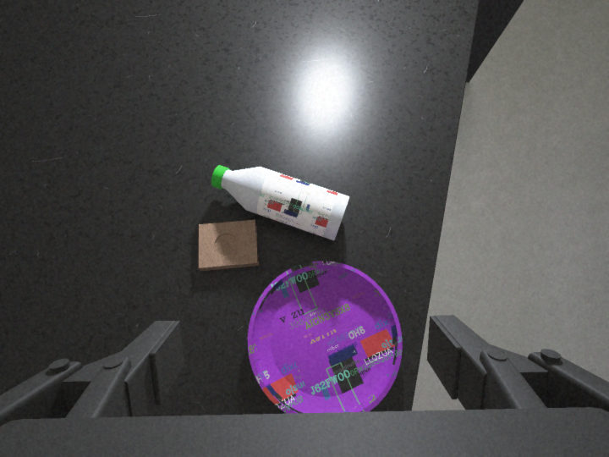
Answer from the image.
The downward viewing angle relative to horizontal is 70°.
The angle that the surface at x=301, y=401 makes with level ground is 33°.
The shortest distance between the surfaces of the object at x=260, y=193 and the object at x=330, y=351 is 3 centimeters.
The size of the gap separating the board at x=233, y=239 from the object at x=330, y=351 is 3 centimeters.
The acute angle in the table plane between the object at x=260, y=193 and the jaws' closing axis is 21°.
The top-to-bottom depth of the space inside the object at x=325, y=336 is 2 centimeters.
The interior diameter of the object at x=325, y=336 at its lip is 17 centimeters.
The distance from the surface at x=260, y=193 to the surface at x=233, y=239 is 7 centimeters.
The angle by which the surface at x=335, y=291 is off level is 0°.
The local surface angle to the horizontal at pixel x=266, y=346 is 27°.
